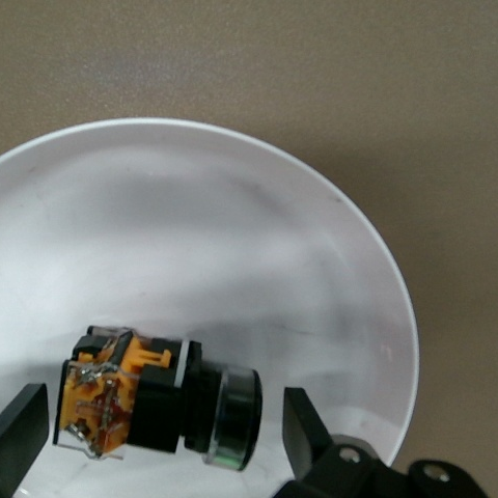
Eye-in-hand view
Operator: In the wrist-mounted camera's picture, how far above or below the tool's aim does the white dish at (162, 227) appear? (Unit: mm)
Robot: Up: 70 mm.
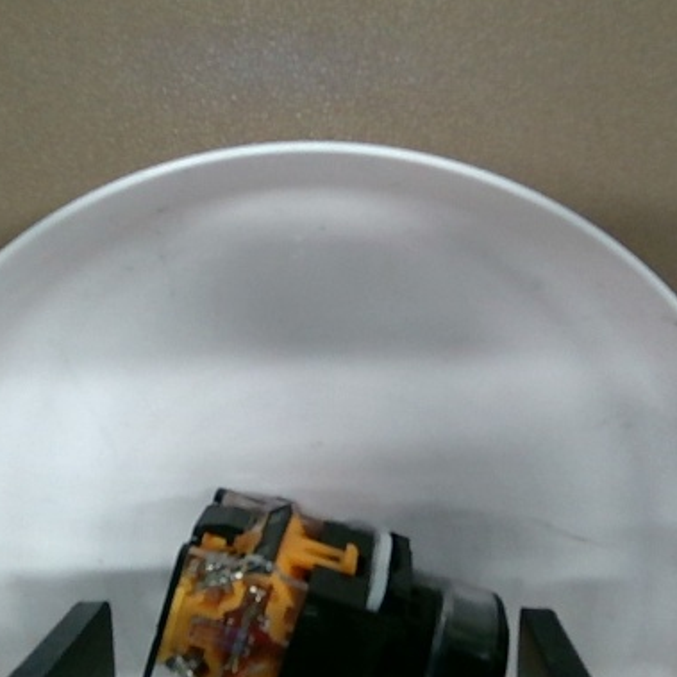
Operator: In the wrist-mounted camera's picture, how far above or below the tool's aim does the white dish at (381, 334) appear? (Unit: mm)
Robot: Up: 69 mm.
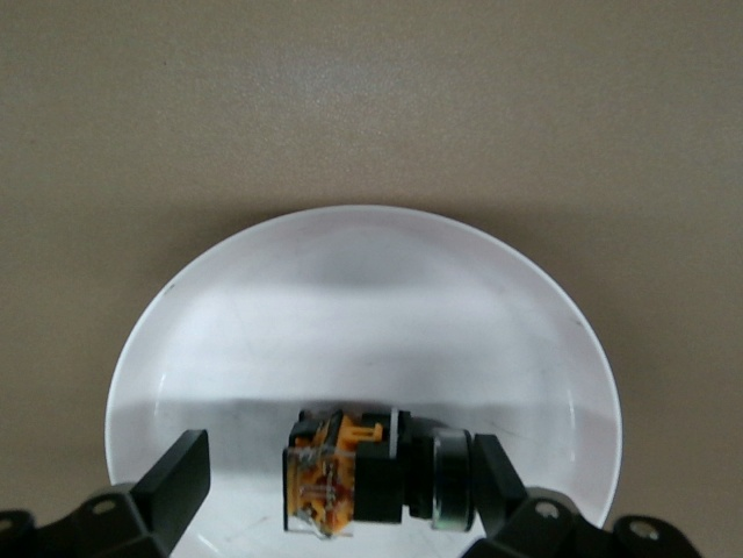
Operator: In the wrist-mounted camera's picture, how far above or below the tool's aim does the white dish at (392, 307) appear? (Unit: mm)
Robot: Up: 49 mm.
